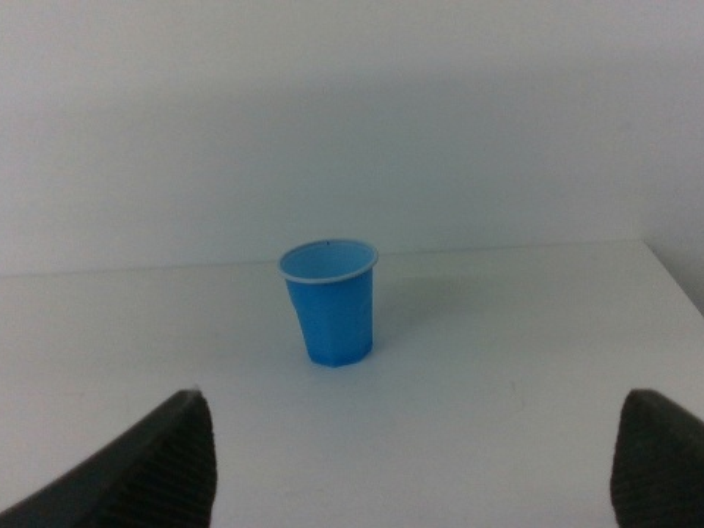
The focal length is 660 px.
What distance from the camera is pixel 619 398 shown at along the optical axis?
41.9 centimetres

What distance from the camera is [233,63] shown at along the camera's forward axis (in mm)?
594

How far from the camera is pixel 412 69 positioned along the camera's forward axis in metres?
0.59

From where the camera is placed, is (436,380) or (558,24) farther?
(558,24)

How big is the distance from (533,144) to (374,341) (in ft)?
0.80

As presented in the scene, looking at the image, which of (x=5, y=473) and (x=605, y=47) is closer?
(x=5, y=473)

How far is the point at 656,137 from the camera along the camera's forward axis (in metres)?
0.60

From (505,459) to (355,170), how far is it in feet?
1.09

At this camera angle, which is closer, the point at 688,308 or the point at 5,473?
the point at 5,473

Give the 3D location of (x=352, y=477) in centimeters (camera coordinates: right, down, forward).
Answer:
(0.0, 12.1, 37.6)

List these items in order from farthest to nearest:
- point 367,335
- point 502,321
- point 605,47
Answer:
point 605,47 → point 502,321 → point 367,335

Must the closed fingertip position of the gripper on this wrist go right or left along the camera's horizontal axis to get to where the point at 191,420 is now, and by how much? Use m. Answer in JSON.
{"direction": "left", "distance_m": 0.036}

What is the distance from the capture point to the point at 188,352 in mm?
532

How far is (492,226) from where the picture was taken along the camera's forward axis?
64.3cm

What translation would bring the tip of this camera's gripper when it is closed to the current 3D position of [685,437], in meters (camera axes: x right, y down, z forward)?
(0.038, -0.008, -0.024)

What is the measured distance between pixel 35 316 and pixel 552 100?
20.07 inches

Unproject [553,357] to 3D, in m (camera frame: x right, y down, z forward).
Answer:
(0.145, 0.067, 0.472)

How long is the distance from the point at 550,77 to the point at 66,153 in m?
0.45

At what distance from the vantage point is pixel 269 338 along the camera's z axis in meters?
0.54

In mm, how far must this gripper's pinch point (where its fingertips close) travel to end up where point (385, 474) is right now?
271

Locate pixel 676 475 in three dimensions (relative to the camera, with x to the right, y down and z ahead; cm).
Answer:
(4.7, 3.1, 9.5)

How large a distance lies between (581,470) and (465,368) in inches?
4.80

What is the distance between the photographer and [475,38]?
0.57 m

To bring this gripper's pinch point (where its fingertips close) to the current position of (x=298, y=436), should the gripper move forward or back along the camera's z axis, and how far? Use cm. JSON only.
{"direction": "forward", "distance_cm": 29.8}

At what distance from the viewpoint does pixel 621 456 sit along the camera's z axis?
0.12 m

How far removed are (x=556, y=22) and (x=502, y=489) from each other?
0.40 m

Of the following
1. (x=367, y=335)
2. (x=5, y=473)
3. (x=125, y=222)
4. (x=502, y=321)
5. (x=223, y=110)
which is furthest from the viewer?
(x=125, y=222)
